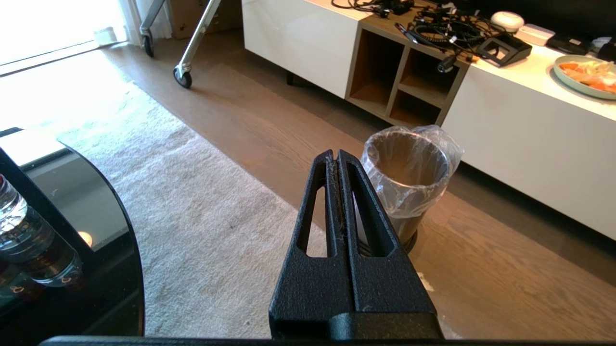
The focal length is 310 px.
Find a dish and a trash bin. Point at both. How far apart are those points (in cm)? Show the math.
Dish: pixel (570, 59), depth ≈ 87.0 cm
Trash bin: pixel (411, 156), depth ≈ 83.2 cm
Difference in the image plane ≈ 53.9 cm
Depth difference = 87.0 - 83.2 = 3.8 cm
Distance = √(difference in the image plane² + depth difference²) = √(53.9² + 3.8²) = 54.0 cm
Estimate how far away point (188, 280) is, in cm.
81.9
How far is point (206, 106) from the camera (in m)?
1.349
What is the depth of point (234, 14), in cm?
184.4
